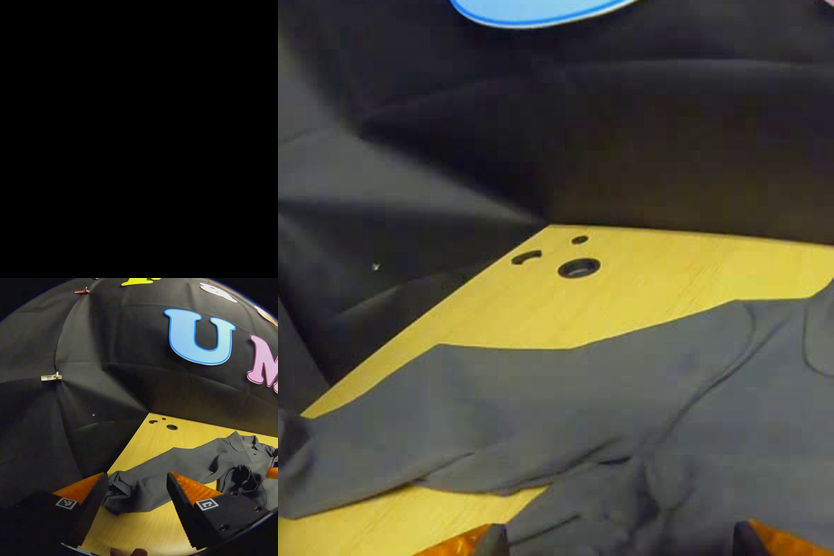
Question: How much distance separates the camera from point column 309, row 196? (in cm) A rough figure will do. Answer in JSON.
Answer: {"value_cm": 62}

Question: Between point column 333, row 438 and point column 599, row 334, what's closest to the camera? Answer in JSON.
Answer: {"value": "point column 333, row 438"}

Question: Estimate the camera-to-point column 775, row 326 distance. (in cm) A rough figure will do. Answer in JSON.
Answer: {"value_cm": 37}

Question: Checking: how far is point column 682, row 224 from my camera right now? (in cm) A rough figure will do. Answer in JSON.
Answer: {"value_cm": 57}

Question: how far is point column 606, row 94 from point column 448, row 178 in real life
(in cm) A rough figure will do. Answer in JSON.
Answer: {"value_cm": 29}

